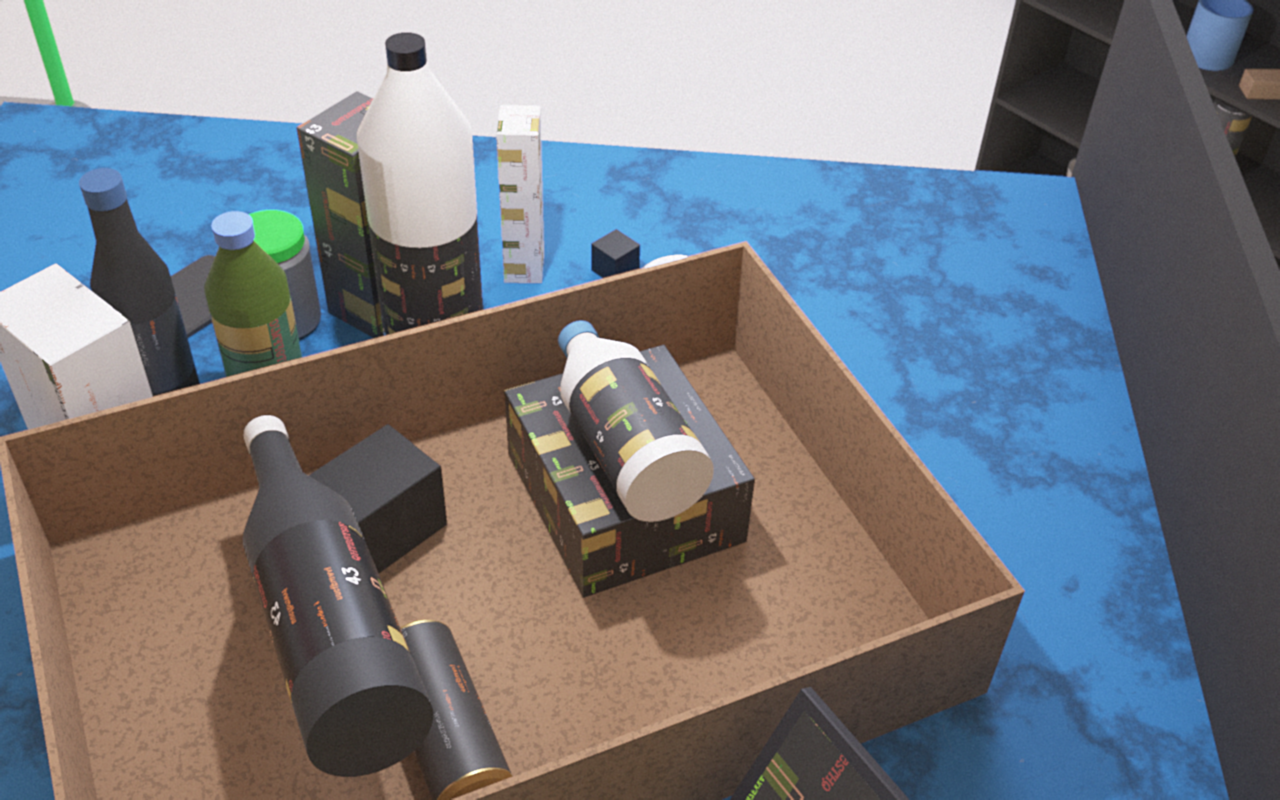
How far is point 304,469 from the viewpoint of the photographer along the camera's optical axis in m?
1.112

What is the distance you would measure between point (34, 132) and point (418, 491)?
726 millimetres

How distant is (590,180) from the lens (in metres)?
1.416

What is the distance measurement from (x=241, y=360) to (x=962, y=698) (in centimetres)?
61.1

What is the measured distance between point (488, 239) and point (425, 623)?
0.502 metres

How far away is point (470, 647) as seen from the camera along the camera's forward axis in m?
0.997

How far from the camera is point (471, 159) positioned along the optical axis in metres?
1.070

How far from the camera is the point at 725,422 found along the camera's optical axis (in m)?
1.168

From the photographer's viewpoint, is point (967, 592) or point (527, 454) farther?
point (527, 454)

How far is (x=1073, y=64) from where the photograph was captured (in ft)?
7.209

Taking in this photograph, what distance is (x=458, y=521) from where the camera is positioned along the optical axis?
1082 mm

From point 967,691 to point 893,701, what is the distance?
72mm

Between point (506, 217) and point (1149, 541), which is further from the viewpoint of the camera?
point (506, 217)

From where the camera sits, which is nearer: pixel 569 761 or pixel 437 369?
pixel 569 761

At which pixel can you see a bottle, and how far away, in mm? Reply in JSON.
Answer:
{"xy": [137, 284], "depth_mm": 1049}

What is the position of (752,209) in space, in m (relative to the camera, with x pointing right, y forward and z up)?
(0.114, 1.389, 0.193)

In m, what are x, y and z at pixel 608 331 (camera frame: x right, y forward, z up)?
(-0.027, 1.153, 0.058)

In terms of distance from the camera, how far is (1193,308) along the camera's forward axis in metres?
1.069
